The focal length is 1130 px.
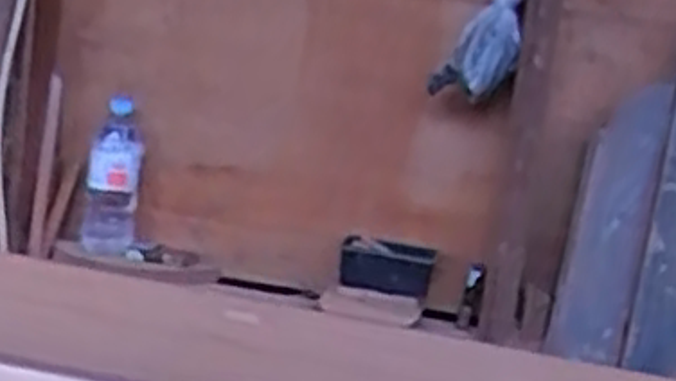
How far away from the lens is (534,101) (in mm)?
1482

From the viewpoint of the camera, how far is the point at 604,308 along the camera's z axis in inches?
58.96

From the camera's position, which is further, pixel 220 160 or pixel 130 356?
pixel 220 160

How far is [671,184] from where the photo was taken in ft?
4.799

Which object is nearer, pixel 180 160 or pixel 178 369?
pixel 178 369

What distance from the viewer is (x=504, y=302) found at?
156.3cm

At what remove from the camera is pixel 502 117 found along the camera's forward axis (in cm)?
150.8

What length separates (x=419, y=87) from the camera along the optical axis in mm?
1559

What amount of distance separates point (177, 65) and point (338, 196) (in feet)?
0.972

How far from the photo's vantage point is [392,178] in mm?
1601

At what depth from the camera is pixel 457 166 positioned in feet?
5.117

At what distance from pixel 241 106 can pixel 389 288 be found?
0.334 meters

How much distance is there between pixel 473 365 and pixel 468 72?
520 millimetres

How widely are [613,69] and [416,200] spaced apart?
13.00 inches

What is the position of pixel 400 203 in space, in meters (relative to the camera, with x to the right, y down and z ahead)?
(0.088, 0.019, 1.608)

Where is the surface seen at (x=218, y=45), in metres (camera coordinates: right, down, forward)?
(-0.169, -0.206, 1.620)

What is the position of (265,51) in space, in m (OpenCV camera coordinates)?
(-0.103, -0.198, 1.611)

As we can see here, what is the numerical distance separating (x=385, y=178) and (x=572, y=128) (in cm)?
27.6

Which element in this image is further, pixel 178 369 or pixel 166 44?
pixel 166 44

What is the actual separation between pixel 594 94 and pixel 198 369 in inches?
27.26

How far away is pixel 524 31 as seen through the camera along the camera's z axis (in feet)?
4.824
